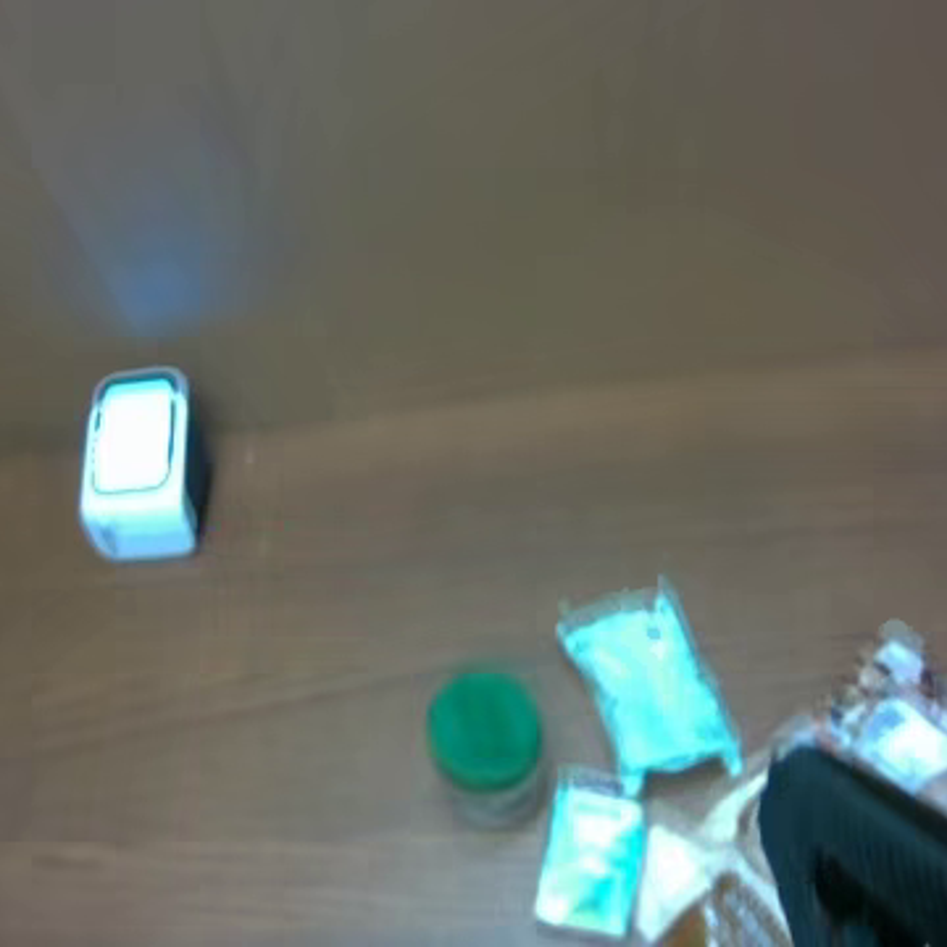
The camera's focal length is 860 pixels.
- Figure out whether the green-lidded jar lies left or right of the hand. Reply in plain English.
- Right, no doubt.
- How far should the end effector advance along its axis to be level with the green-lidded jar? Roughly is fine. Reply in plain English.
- About 12 inches.
